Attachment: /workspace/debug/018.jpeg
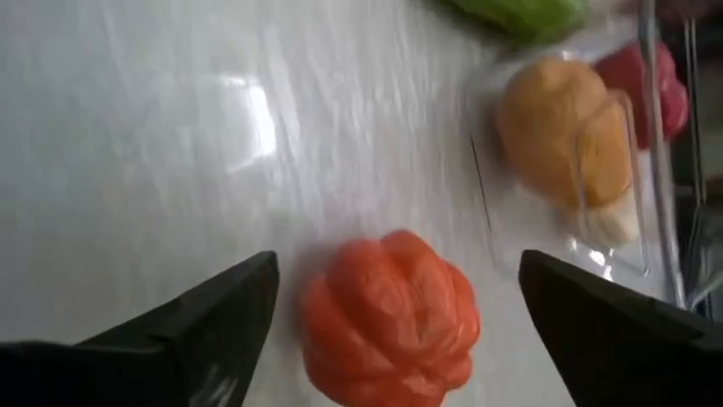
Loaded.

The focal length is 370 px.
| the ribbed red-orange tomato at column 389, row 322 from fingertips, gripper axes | 0 centimeters left, then 4 centimeters down, then 2 centimeters forward |
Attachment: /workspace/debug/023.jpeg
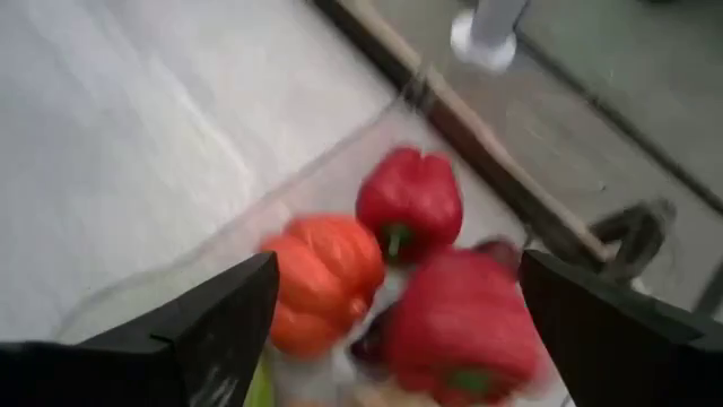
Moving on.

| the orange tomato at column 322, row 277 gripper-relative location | 3 centimeters left, then 4 centimeters down, then 7 centimeters forward |
